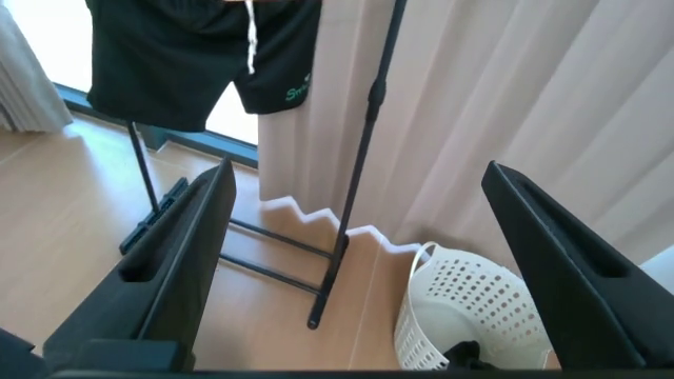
What's nearer the camera in this picture, the spot at pixel [27, 280] or the spot at pixel [298, 79]?
The spot at pixel [298, 79].

Is the spot at pixel [54, 188] further away from the camera than the spot at pixel [631, 46]?
Yes.

Could you estimate how far the spot at pixel [520, 46] is from the camera in centimeters? No need to be exact.
80 centimeters.

So how far away from us is the spot at pixel [607, 198] in this picture in centimeters? No need to be exact.
101 centimeters.

Give the depth of the spot at pixel [32, 152] relative to the camera. Answer in centimeters. No need to be exact.
150 centimeters.

How far apart are the spot at pixel [54, 188] and the spot at pixel [631, 46] in real space, point to point in centimeters? No need to be exact.
193 centimeters.

Straight-line distance, the spot at pixel [27, 280] to the spot at pixel [520, 46] in centimeters? No need to be exact.
163 centimeters.

